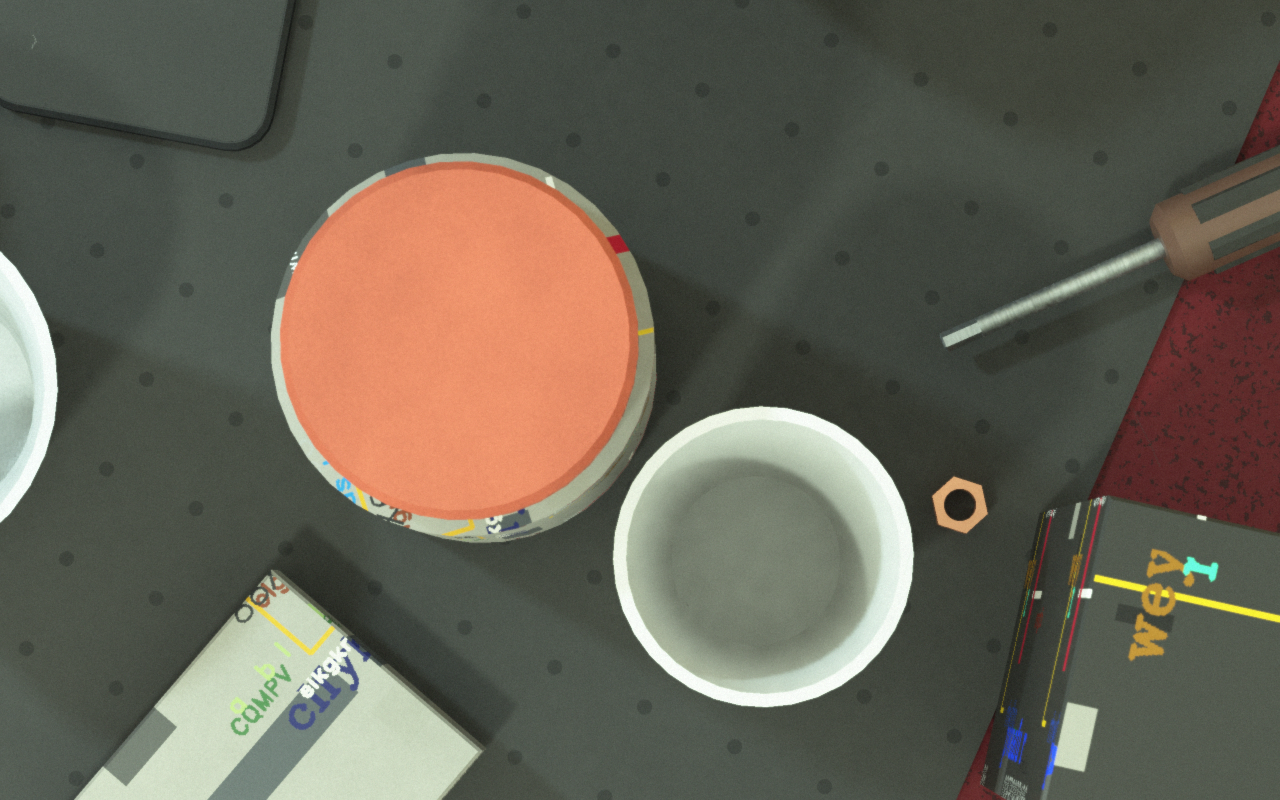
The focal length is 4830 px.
(1) Estimate the true distance between pixel (1219, 786) and the nut @ (976, 497). [centimeters] Answer in a sentence.
Solution: A string stretched from pixel (1219, 786) to the nut @ (976, 497) would measure 20.8 cm.
(2) The jar @ (465, 348) is less than 70 cm from camera, true? True or false?
Solution: false
(3) Please tell me the depth of the nut @ (976, 497) as seen from the camera. [centimeters] Answer in a sentence.
Solution: In this image, the depth of the nut @ (976, 497) is roughly 123.0 cm.
(4) How far into the scene is the cup @ (763, 556), counting from the camera (centimeters)? Answer in a sentence.
Solution: The cup @ (763, 556) is at a depth of 123.3 cm.
